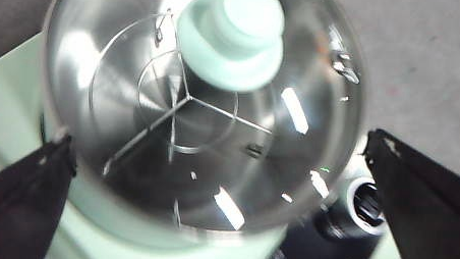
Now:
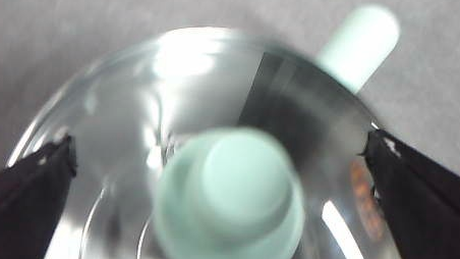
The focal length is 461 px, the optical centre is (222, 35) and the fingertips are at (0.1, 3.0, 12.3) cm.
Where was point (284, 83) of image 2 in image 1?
out of view
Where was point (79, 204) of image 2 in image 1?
[100, 35]
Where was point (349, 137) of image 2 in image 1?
[318, 23]
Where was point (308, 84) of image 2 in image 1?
out of view
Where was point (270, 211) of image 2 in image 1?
[267, 34]
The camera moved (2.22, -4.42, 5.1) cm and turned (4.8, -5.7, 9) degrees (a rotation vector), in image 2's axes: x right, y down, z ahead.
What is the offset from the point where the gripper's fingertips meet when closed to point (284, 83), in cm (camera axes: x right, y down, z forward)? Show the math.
Match in image 1: out of view, so can't triangulate
Estimated depth ≈ 20.9 cm
Right of the camera = (x − centre x) × depth ÷ focal length = (284 − 222) × 20.9 ÷ 461 = 2.8 cm
Down from the camera = (y − centre y) × depth ÷ focal length = (83 − 35) × 20.9 ÷ 461 = 2.2 cm
From the fingertips = (right, down, depth) − fingertips = (2.8, 2.2, 20.9) − (0.1, 3.0, 12.3) = (2.7, -0.8, 8.6) cm
Between the fingers? no
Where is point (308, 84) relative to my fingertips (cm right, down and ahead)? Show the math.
Match in image 1: out of view, so can't triangulate
Estimated depth ≈ 20.7 cm
Right of the camera = (x − centre x) × depth ÷ focal length = (308 − 222) × 20.7 ÷ 461 = 3.9 cm
Down from the camera = (y − centre y) × depth ÷ focal length = (84 − 35) × 20.7 ÷ 461 = 2.2 cm
From the fingertips = (right, down, depth) − fingertips = (3.9, 2.2, 20.7) − (0.1, 3.0, 12.3) = (3.8, -0.8, 8.4) cm
Between the fingers? no
